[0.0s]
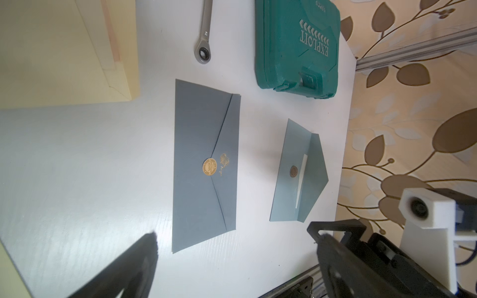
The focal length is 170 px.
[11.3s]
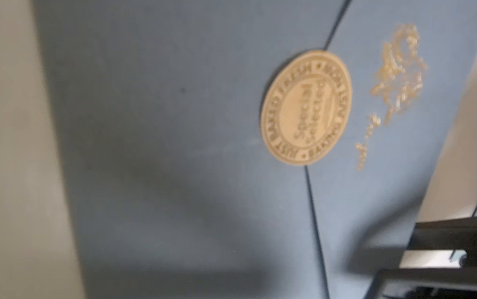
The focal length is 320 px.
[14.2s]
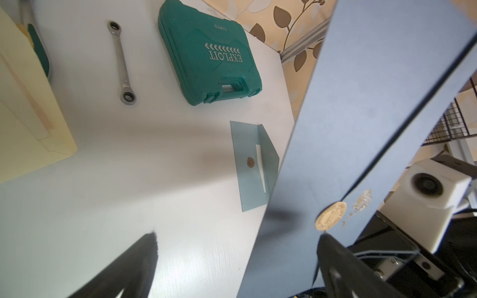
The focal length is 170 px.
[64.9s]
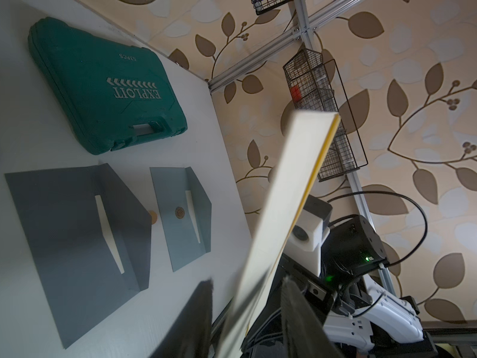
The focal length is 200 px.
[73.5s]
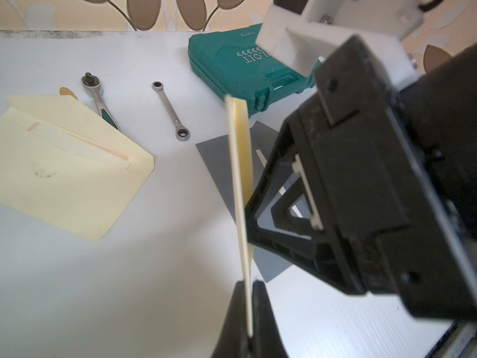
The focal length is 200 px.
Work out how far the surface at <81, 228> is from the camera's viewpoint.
~0.243 m
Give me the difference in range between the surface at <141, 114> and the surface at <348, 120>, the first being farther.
~0.274 m
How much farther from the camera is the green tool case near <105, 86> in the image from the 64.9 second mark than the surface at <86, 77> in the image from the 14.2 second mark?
0.108 m
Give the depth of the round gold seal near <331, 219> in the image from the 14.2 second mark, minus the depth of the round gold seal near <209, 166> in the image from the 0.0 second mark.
-0.141 m
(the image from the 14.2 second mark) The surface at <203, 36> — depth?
~0.359 m
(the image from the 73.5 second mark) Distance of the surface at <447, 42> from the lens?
~0.482 m
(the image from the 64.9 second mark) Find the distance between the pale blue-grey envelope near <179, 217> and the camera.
~0.484 m
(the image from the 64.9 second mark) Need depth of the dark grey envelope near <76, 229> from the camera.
~0.308 m
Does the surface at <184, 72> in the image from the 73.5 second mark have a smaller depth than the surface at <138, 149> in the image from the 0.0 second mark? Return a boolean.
false
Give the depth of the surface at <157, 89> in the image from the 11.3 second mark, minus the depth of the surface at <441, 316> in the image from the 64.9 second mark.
-0.521 m
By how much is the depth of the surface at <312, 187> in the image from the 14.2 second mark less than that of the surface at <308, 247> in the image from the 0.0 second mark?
0.386 m
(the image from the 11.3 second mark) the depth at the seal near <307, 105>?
~0.083 m
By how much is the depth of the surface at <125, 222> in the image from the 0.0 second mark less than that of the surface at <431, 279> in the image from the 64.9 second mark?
0.400 m
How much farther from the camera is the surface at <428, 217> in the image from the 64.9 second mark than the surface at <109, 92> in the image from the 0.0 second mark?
0.412 m
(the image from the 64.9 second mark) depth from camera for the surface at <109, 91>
~0.359 m
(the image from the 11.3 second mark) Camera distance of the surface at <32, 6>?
~0.051 m
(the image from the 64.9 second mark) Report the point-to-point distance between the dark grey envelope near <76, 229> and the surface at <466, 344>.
~0.996 m
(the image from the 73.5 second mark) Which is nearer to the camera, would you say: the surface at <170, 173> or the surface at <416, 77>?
the surface at <416, 77>
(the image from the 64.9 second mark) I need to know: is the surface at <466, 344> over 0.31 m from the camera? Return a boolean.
true
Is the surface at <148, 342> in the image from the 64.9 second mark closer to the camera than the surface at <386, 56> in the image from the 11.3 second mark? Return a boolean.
false
